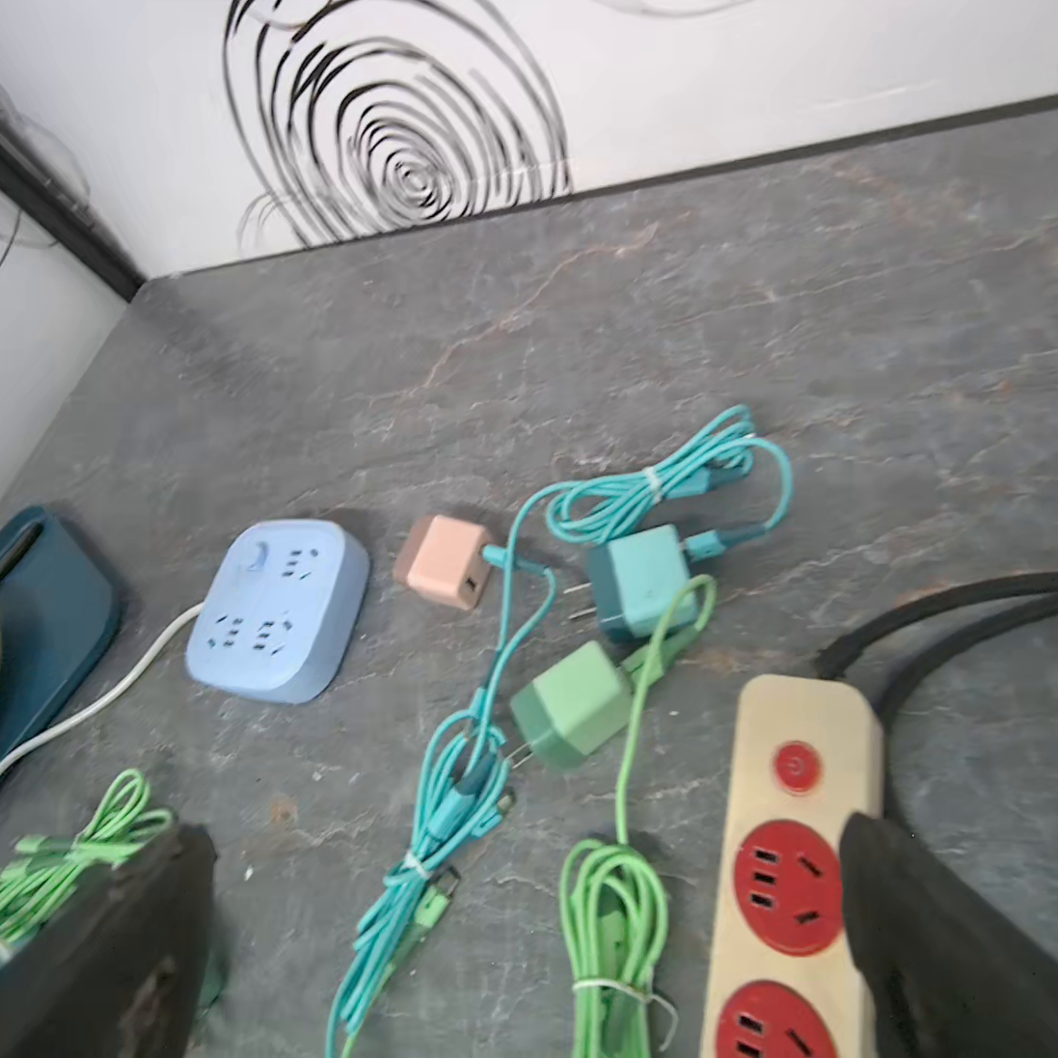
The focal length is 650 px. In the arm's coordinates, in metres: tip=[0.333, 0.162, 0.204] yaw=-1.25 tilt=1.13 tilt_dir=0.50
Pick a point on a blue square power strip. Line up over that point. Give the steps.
Blue square power strip: pixel (278, 624)
Spot straight below the gripper: (708, 936)
Gap right in the picture ≈ -0.216 m
Gap up in the picture ≈ 0.141 m
Picture right, in the arm's axes = (cos(yaw), sin(yaw)) = (cos(-1.25), sin(-1.25)) = (0.315, -0.949)
Picture up, in the arm's axes = (-sin(yaw), cos(yaw)) = (0.949, 0.315)
Move = gap right * picture right + gap up * picture up = -0.216 * (0.315, -0.949) + 0.141 * (0.949, 0.315) = (0.066, 0.249) m
Target = tip + move = (0.333, 0.162) + (0.066, 0.249) = (0.399, 0.411) m
Length of the move = sqrt(0.066^2 + 0.249^2) = 0.258 m
Lined up already (within 0.02 m)? 0.258 >= 0.02, so no
